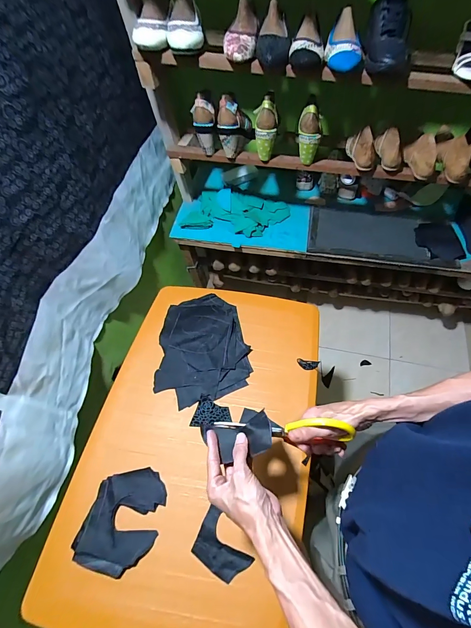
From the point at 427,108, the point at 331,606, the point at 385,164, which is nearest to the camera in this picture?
the point at 331,606

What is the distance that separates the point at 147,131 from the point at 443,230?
1101mm

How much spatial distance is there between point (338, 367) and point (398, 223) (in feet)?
2.437

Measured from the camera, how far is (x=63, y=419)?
793 mm

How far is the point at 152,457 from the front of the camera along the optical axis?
0.680m

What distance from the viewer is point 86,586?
0.572 metres

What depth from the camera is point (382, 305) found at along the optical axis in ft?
5.444

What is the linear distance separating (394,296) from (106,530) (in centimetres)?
138.4

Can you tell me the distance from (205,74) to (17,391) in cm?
88.1

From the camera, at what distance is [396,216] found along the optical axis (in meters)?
1.121

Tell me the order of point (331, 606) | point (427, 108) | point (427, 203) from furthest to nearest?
point (427, 203), point (427, 108), point (331, 606)

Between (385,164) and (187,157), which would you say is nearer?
(385,164)

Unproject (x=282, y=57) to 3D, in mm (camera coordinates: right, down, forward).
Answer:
(122, -605, 729)

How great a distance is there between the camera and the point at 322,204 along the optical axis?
48.66 inches

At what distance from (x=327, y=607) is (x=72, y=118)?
3.268 ft

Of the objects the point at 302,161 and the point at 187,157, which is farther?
the point at 187,157

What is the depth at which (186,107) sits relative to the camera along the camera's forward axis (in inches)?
39.49

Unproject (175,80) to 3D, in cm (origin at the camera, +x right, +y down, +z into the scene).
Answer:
(-14.7, -63.0, 87.8)

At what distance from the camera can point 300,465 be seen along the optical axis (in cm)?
61.8

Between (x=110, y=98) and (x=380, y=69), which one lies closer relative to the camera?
(x=380, y=69)

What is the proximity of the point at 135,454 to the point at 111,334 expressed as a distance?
17.74 inches

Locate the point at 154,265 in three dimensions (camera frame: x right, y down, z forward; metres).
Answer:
(-0.318, -0.201, 1.353)

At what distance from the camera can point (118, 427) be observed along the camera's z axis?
73.2 cm
